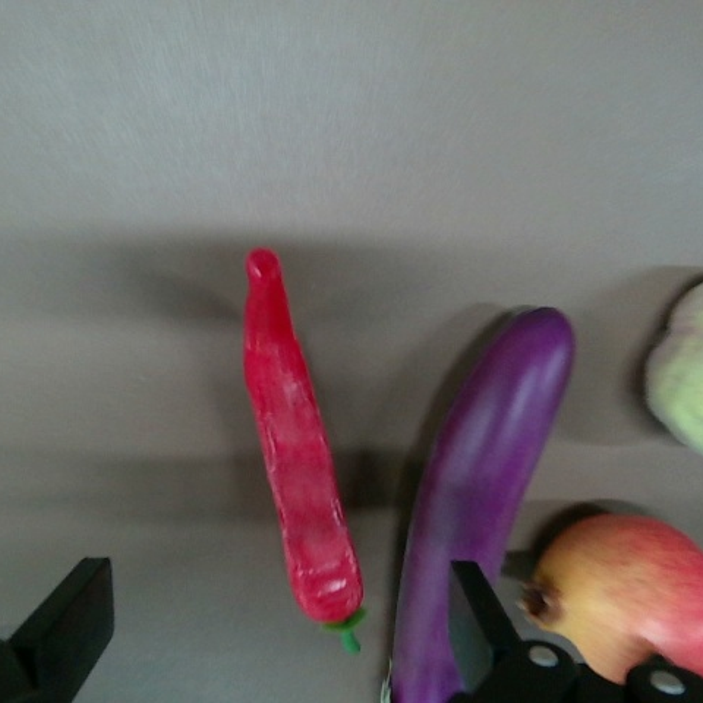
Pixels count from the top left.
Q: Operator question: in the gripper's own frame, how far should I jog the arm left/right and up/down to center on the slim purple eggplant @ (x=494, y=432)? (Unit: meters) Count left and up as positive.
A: [-0.074, 0.031]
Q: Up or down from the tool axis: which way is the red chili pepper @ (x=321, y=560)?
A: down
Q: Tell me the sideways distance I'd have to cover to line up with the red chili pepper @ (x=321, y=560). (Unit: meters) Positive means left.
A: -0.012
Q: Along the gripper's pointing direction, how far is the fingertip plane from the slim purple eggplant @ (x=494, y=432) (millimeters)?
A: 44
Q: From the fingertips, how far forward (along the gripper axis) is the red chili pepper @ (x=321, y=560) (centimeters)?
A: 6.2
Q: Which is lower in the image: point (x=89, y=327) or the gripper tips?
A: the gripper tips
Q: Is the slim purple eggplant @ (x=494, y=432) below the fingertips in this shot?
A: no
